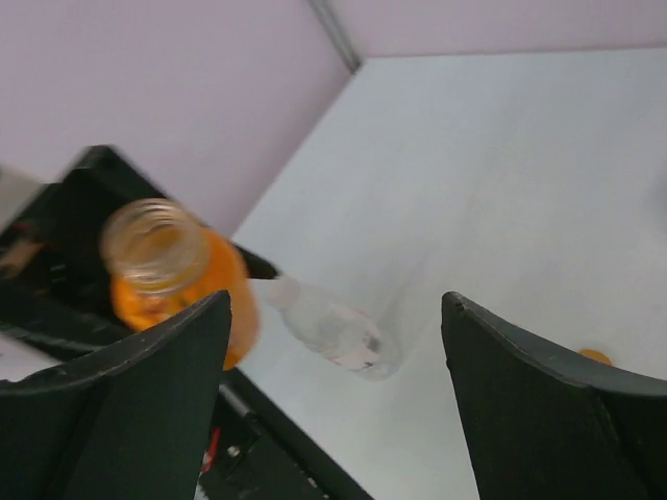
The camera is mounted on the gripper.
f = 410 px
(1) I need the actual distance from the spot at pixel (x=420, y=280) to the spot at pixel (x=621, y=91), not the on-screen one. No need to be exact.
Solution: around 381mm
(2) How distant is the spot at pixel (x=644, y=427) from the spot at pixel (x=368, y=234)? No need to be exact.
Solution: around 606mm
(3) Please compute the straight-line distance between the spot at pixel (x=373, y=122) and the spot at pixel (x=22, y=363). No need to be exact.
Solution: around 768mm
(4) is the spot at pixel (x=22, y=363) more distant from the lens than the spot at pixel (x=644, y=427)
True or false?
Solution: true
(5) The spot at pixel (x=373, y=122) vs the spot at pixel (x=621, y=91): is the first one nearer the camera? True or false?
Solution: false
(6) Determine whether the spot at pixel (x=514, y=359) is positioned farther from the camera than the spot at pixel (x=368, y=234). True or false?
Solution: false
(7) camera to the spot at pixel (x=420, y=280) distance pls
No need to be exact.
Solution: around 561mm
